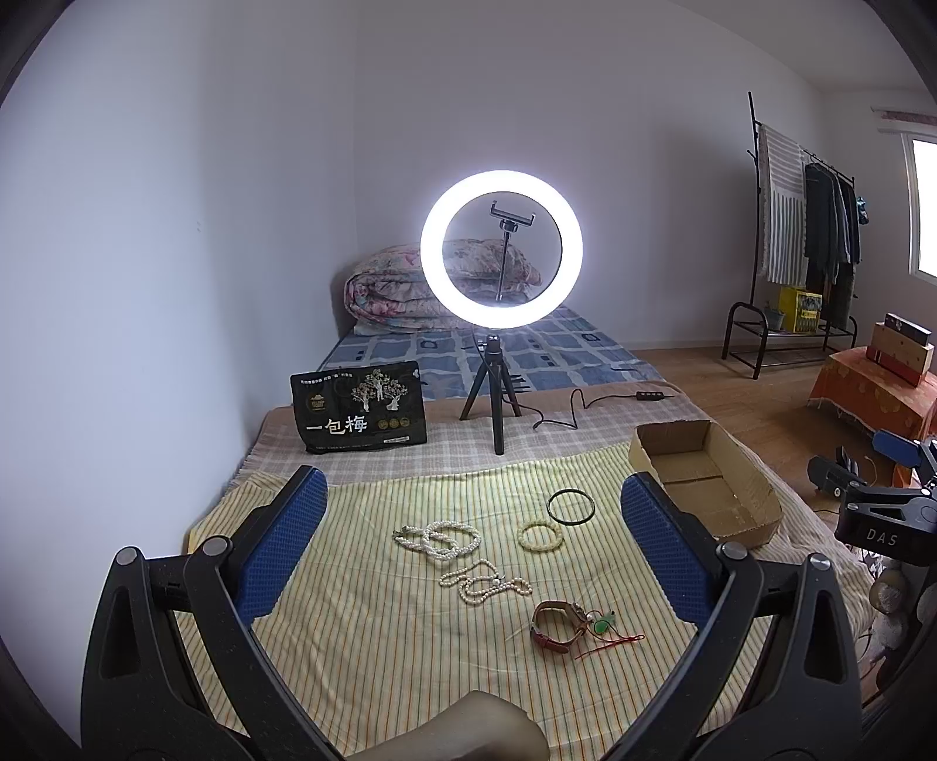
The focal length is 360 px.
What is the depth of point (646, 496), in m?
0.09
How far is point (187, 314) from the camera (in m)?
0.43
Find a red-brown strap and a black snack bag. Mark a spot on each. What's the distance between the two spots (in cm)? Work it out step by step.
Red-brown strap: at (557, 623), depth ~ 30.8 cm
Black snack bag: at (359, 410), depth ~ 61.6 cm
Offset across the image ~ 35.2 cm
Depth offset = 61.6 - 30.8 = 30.8 cm
Total distance = sqrt(offset across the image**2 + depth offset**2) = sqrt(35.2**2 + 30.8**2) = 46.8 cm
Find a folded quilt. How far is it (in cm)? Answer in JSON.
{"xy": [386, 292], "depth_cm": 128.6}
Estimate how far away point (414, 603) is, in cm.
34.0
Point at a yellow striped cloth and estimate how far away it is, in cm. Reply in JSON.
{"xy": [363, 631], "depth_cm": 29.9}
